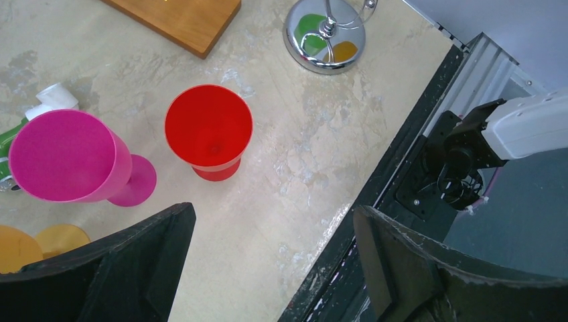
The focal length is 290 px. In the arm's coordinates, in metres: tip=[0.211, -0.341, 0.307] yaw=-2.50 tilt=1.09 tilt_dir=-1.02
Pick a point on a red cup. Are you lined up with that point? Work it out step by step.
Red cup: pixel (209, 117)
Going straight down, the gripper lands at: (249, 225)
Offset right in the image ≈ -0.054 m
Offset up in the image ≈ 0.119 m
Image right, in the arm's axes = (cos(yaw), sin(yaw)) = (cos(-2.50), sin(-2.50)) = (-0.801, -0.598)
Image up, in the arm's axes = (-sin(yaw), cos(yaw)) = (0.598, -0.801)
Move = offset right × image right + offset up × image up = -0.054 × (-0.801, -0.598) + 0.119 × (0.598, -0.801) = (0.114, -0.063) m
New position = tip + move = (0.211, -0.341) + (0.114, -0.063) = (0.325, -0.404) m
Length of the move = √(0.114² + (-0.063)²) = 0.130 m
Lined up (within 0.02 m)? 0.130 ≥ 0.02, so no
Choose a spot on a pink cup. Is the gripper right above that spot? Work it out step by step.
Pink cup: pixel (74, 164)
Going straight down, the gripper lands at: (249, 225)
Offset right in the image ≈ -0.196 m
Offset up in the image ≈ 0.060 m
Image right, in the arm's axes = (cos(yaw), sin(yaw)) = (cos(-2.50), sin(-2.50)) = (-0.801, -0.598)
Image up, in the arm's axes = (-sin(yaw), cos(yaw)) = (0.598, -0.801)
Move = offset right × image right + offset up × image up = -0.196 × (-0.801, -0.598) + 0.060 × (0.598, -0.801) = (0.193, 0.069) m
New position = tip + move = (0.211, -0.341) + (0.193, 0.069) = (0.404, -0.272) m
Length of the move = √(0.193² + 0.069²) = 0.205 m
Lined up (within 0.02 m)? 0.205 ≥ 0.02, so no
